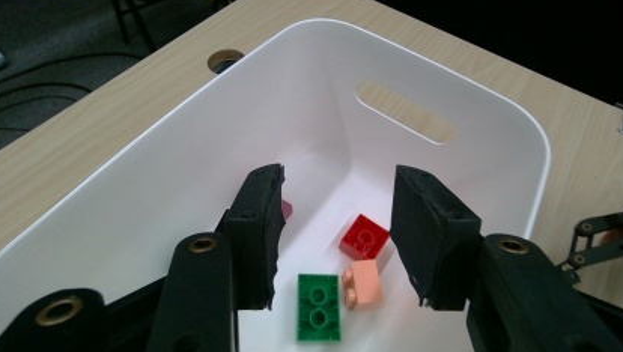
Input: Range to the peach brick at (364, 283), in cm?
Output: 24.7 cm
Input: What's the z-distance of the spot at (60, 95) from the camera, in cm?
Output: 123.3 cm
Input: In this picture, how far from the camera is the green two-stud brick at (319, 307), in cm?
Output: 24.5 cm
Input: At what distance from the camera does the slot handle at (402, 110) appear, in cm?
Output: 39.2 cm
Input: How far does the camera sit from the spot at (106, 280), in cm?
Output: 19.0 cm
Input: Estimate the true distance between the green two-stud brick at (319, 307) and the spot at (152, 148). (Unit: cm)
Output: 16.2 cm
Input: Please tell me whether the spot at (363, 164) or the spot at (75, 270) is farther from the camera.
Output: The spot at (363, 164)
